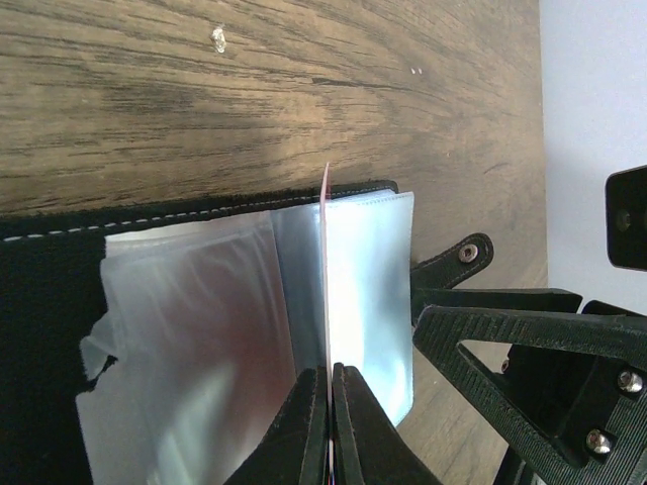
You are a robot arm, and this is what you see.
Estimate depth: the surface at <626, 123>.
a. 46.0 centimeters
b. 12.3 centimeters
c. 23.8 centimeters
a
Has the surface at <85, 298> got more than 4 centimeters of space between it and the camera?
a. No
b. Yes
b
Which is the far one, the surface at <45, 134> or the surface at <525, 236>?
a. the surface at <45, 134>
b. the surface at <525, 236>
b
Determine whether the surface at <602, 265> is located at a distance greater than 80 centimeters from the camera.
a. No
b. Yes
a
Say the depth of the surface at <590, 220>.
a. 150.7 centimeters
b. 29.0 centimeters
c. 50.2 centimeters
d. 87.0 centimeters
c
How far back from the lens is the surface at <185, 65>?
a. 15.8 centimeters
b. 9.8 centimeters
b
